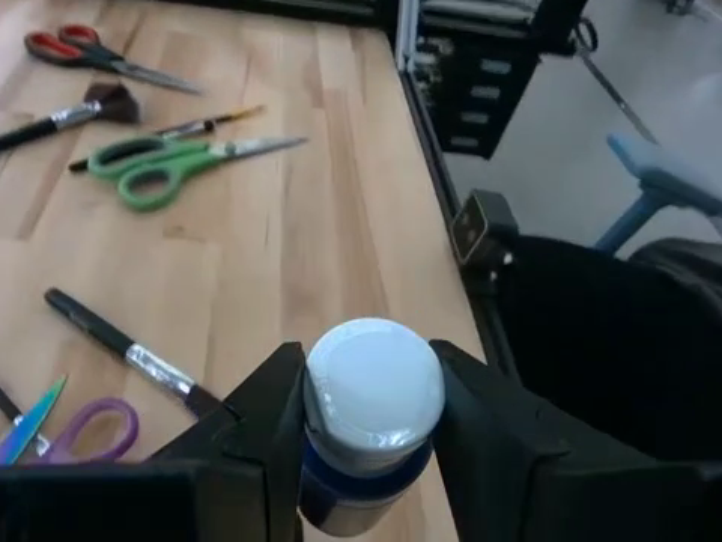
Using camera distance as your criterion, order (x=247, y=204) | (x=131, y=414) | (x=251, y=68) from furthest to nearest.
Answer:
(x=251, y=68)
(x=247, y=204)
(x=131, y=414)

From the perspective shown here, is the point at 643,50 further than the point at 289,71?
Yes

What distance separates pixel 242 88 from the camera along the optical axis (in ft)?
1.655

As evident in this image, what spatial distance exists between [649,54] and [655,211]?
7.909 feet

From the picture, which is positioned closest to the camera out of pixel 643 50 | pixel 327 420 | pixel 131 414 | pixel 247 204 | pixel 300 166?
pixel 327 420

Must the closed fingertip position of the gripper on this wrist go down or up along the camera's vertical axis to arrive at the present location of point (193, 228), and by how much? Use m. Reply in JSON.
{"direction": "up", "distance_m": 0.052}

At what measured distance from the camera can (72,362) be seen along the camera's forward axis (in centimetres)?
27.0

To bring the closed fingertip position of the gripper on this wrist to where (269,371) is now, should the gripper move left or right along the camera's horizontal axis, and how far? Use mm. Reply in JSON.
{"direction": "left", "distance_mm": 18}

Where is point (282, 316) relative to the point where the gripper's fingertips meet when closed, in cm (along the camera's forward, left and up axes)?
(21.4, 5.5, -1.1)

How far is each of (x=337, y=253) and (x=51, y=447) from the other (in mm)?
223

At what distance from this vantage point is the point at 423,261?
389mm

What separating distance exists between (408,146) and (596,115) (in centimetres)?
217.9

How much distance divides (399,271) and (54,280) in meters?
0.240

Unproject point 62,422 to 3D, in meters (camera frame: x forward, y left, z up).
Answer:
(0.246, 0.160, -0.081)

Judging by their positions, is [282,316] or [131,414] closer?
[131,414]

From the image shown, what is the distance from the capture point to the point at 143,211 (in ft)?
1.181

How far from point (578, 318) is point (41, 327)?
54.8 centimetres

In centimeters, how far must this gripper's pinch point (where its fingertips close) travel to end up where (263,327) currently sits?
21.6

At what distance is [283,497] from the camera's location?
0.231 ft

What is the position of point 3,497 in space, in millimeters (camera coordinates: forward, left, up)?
(33, 26, -16)

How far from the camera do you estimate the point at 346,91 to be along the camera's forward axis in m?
0.543

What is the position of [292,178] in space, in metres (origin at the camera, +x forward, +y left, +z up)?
(0.423, 0.061, 0.081)

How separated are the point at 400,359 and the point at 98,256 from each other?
29.8 centimetres

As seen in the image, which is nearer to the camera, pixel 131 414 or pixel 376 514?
pixel 376 514

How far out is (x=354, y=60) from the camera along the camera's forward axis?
0.596 m

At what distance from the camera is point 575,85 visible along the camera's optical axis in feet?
8.215

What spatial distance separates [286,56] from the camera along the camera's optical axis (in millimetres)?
569
